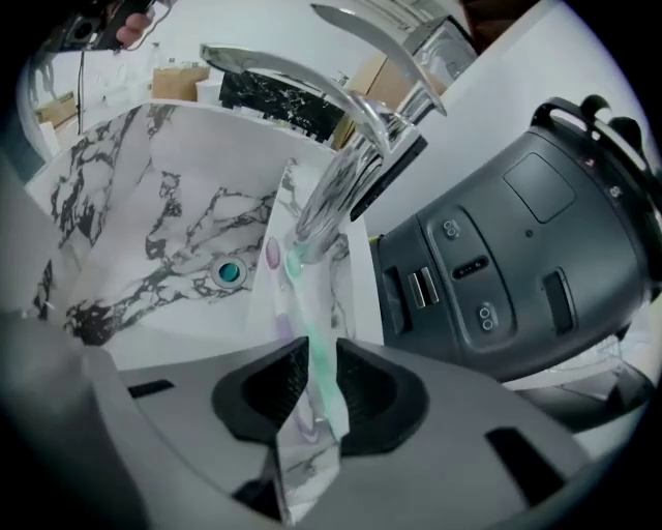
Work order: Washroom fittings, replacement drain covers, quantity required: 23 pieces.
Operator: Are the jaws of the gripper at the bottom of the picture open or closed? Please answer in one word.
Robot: Open
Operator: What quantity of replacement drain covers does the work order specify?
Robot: 23 pieces
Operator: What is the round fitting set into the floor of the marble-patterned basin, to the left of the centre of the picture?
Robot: It is the drain of the sink.
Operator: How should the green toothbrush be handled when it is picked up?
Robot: It should be grasped gently by its handle, keeping the gripper away from the bristles.
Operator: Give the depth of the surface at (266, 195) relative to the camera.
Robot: Seen from the camera, the surface at (266, 195) lies at a depth of 12.9 inches.
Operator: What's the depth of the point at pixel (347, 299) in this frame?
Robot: The depth of the point at pixel (347, 299) is 5.7 inches.
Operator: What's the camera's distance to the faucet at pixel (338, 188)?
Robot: The faucet at pixel (338, 188) has a depth from the camera of 4.0 inches.
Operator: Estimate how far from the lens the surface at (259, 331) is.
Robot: The camera sees the surface at (259, 331) at a depth of 4.8 inches.
